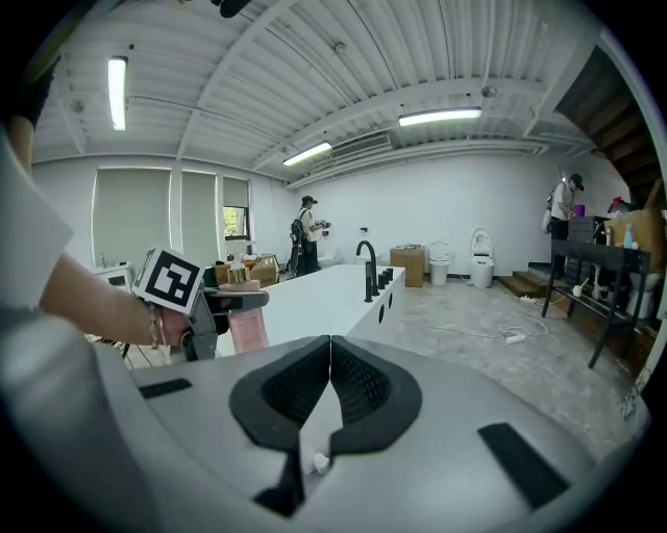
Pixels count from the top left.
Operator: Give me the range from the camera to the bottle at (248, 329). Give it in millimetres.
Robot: Approximately 225 millimetres.
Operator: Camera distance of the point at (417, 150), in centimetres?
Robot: About 230.4 centimetres from the camera.
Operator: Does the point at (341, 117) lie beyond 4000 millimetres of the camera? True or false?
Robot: False
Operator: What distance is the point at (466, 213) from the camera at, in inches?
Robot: It's roughly 93.0 inches from the lens.
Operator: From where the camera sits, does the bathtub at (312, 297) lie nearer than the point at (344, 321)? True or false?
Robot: False
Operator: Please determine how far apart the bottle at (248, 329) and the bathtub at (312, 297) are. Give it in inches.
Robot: Close to 24.2 inches.
